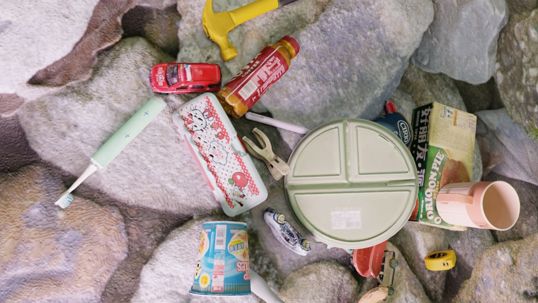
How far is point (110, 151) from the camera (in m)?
0.583
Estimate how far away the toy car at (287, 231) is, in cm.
66.2
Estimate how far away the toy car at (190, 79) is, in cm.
63.8
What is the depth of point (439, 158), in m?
0.745
